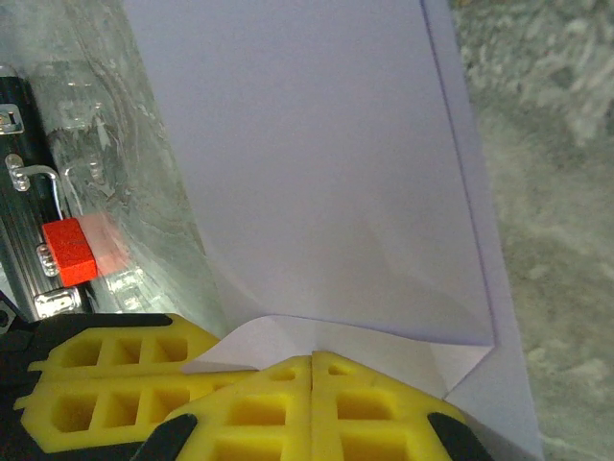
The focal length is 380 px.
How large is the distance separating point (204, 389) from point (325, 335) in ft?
0.138

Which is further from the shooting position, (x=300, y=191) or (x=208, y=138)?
(x=208, y=138)

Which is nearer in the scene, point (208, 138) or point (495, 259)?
point (495, 259)

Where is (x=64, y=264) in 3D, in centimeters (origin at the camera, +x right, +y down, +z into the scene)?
(-22.4, 3.1, 34.2)

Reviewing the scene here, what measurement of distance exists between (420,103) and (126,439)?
100 millimetres

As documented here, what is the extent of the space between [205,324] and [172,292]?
36 mm

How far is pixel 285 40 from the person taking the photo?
73mm

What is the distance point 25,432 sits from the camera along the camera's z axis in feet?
0.295

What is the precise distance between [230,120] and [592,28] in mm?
77

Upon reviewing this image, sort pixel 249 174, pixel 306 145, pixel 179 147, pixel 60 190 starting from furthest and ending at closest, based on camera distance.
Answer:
pixel 60 190
pixel 179 147
pixel 249 174
pixel 306 145

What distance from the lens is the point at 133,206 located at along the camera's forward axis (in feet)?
0.634

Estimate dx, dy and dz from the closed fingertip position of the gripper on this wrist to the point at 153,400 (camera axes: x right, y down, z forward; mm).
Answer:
(-43, 11, 8)

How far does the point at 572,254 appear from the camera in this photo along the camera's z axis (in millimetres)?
45

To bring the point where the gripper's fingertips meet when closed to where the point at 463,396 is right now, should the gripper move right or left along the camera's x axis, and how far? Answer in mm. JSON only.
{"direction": "right", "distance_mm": 25}

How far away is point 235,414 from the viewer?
70 mm

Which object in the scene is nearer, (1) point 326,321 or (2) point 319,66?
(2) point 319,66

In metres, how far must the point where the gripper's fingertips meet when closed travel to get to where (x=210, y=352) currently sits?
0.037

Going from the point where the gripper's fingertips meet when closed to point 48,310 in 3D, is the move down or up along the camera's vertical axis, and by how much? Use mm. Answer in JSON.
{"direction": "down", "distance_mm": 52}

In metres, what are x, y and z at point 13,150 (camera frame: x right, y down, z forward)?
(-0.290, -0.079, 0.365)

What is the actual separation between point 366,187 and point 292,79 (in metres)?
0.027

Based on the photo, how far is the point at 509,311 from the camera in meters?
0.053

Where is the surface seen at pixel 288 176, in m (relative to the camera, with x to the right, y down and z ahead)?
(-0.005, -0.012, 0.084)

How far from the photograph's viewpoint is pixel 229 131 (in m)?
0.098

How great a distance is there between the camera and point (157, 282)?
198mm

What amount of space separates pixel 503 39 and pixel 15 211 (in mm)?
458

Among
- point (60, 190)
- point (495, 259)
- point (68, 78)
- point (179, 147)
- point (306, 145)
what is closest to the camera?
point (495, 259)

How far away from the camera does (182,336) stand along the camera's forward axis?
0.123m
